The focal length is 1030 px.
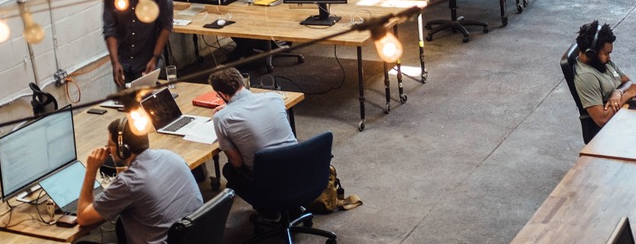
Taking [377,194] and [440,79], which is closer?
[377,194]

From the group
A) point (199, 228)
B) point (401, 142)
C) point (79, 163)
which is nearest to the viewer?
point (199, 228)

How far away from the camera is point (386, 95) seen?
8051 millimetres

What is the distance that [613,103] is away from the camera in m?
5.95

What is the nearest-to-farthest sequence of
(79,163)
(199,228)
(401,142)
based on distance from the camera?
(199,228), (79,163), (401,142)

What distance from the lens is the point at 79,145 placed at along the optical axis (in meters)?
6.19

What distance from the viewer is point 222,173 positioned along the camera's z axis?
21.6ft

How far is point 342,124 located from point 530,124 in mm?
1424

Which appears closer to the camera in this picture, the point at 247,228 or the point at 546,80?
the point at 247,228

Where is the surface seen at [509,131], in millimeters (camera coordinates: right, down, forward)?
(1392, 69, 7438)

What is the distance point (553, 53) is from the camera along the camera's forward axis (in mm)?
9080

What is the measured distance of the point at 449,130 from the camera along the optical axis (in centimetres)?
756

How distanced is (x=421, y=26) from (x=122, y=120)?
379 cm

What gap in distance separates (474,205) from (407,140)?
1225mm

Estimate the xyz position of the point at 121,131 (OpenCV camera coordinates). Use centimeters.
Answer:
(-92, 4, 488)

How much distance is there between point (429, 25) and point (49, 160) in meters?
5.35

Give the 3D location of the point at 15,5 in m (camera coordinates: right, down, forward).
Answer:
(-2.21, -0.85, 7.66)

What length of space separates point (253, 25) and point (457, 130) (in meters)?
1.91

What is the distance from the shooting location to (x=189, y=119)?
6.44 m

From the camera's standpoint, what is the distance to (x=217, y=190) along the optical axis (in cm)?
698

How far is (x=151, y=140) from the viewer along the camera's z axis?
244 inches

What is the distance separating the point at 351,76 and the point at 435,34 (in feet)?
4.73

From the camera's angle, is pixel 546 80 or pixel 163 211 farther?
pixel 546 80
